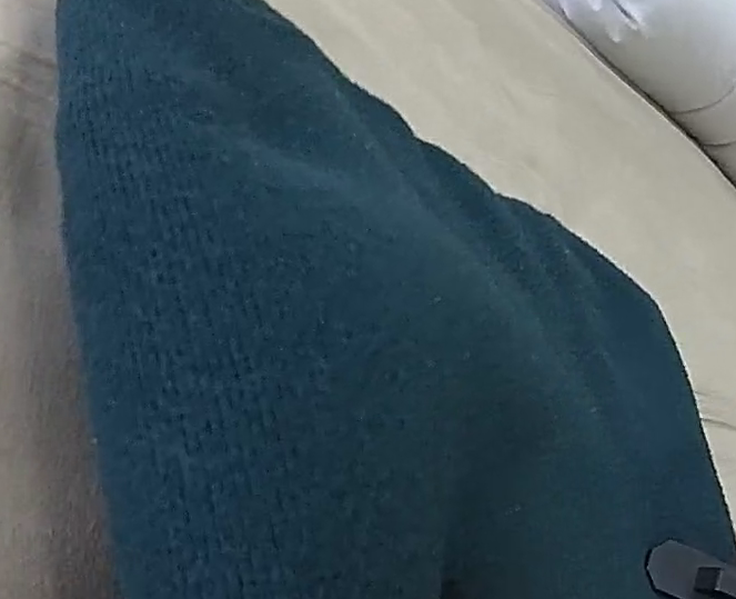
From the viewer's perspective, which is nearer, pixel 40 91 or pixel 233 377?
pixel 233 377

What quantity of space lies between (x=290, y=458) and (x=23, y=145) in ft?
0.305

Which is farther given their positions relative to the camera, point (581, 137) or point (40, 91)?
point (581, 137)

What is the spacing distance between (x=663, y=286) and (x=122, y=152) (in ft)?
1.252

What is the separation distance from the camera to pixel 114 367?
91mm

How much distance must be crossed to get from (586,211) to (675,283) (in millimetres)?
115

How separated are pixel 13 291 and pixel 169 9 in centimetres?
6.6

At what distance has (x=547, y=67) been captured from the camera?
1.592 feet

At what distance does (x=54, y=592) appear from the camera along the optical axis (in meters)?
0.092

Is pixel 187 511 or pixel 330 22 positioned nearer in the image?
pixel 187 511

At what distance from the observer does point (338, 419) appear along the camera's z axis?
0.097 m

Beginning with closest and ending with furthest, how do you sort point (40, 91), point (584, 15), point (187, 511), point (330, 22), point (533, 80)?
point (187, 511)
point (40, 91)
point (330, 22)
point (533, 80)
point (584, 15)

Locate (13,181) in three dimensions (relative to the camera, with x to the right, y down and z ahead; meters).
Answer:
(-0.070, -0.026, 0.124)

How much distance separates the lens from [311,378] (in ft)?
0.317

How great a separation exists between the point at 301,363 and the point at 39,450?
4.7 cm

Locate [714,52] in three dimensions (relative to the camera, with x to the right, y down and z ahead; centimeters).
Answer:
(37.7, -28.1, 64.4)

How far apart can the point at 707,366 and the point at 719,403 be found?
2.6 cm

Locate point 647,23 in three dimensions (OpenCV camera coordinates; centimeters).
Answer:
(28.6, -28.9, 61.8)

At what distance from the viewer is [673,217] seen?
0.516 meters

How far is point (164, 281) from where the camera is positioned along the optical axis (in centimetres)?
9.5

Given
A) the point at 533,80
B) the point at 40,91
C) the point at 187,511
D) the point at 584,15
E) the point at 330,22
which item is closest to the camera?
the point at 187,511

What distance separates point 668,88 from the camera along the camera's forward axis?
2.303 feet

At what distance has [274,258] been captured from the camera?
103mm
